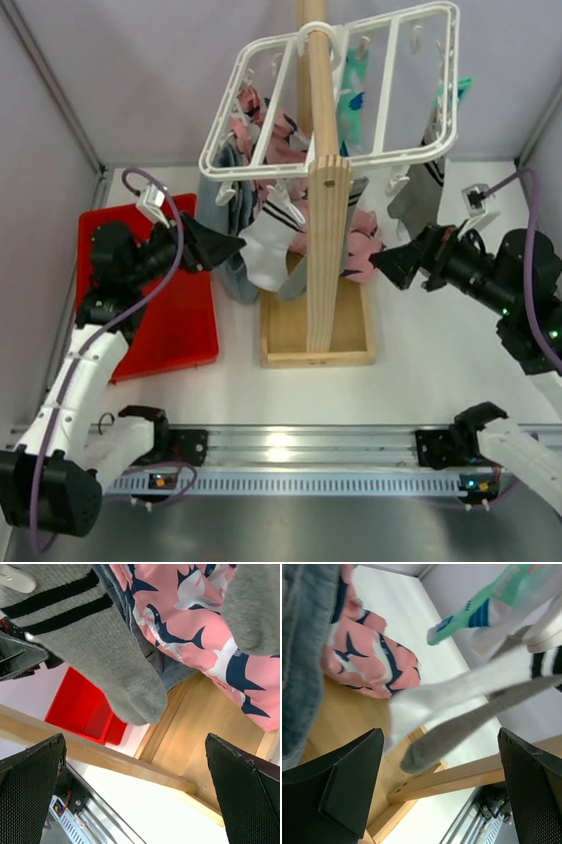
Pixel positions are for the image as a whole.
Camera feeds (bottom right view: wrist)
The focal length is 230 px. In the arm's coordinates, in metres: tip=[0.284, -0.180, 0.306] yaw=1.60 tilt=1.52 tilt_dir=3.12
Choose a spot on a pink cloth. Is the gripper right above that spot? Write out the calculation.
Pink cloth: at (375, 657)
Where the gripper would land: (302, 804)
Gap right in the picture ~ 0.003 m
Gap up in the picture ~ 0.197 m
Picture right, in the arm's axes = (cos(yaw), sin(yaw)) = (cos(1.60), sin(1.60)) = (-0.029, 1.000)
Picture up, in the arm's axes = (-sin(yaw), cos(yaw)) = (-1.000, -0.029)
Move = gap right * picture right + gap up * picture up = 0.003 * (-0.029, 1.000) + 0.197 * (-1.000, -0.029) = (-0.197, -0.003) m
Goal = tip + move = (0.284, -0.180) + (-0.197, -0.003) = (0.087, -0.183) m
Length of the move = sqrt((-0.197)**2 + (-0.003)**2) = 0.197 m
Lined up (within 0.02 m)? 0.197 >= 0.02, so no
